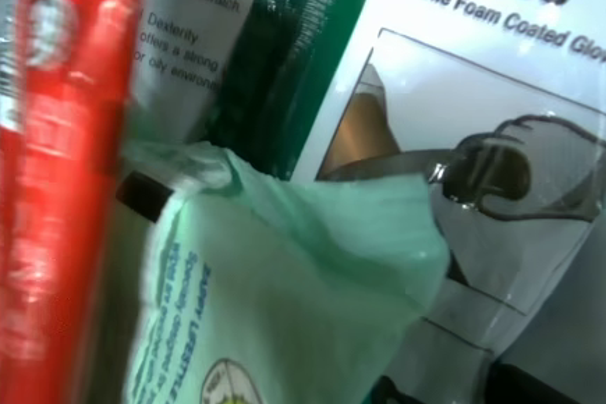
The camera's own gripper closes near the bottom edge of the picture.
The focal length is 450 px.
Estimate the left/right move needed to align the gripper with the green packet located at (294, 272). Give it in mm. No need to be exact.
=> 8 millimeters to the right
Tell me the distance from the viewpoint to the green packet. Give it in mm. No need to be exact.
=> 69 millimeters
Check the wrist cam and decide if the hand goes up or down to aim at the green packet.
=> Up
